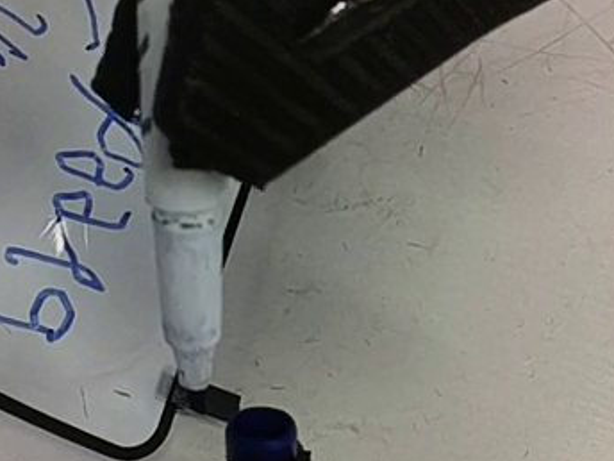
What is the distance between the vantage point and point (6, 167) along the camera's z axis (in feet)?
0.73

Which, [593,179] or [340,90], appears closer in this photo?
[340,90]

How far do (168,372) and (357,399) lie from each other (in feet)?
0.28

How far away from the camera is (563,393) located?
249 millimetres

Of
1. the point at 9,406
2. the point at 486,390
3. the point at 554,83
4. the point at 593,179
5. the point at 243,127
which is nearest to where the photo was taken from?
the point at 243,127

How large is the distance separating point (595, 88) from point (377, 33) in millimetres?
322

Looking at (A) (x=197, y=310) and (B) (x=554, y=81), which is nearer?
(A) (x=197, y=310)

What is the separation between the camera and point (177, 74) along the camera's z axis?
54 mm

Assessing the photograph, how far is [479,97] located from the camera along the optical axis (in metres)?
0.34

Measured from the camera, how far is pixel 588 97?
32.6cm

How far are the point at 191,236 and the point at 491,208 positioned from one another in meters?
0.26

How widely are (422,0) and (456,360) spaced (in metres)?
0.23

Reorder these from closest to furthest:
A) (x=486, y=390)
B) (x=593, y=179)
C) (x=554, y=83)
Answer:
(x=486, y=390) < (x=593, y=179) < (x=554, y=83)

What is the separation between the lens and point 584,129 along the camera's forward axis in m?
0.32

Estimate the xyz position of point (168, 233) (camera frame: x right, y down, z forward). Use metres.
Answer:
(-0.016, 0.000, 0.068)

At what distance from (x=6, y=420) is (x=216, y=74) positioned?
31.0cm

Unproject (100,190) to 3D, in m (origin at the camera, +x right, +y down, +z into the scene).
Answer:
(-0.089, -0.017, 0.253)

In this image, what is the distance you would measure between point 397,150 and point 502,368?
0.14 metres

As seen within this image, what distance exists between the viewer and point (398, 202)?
0.32 meters

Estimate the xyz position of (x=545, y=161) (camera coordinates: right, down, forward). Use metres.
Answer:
(0.129, -0.035, 0.311)

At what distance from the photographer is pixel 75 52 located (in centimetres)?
25.7

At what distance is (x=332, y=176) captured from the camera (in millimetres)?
334

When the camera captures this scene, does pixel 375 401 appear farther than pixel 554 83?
No
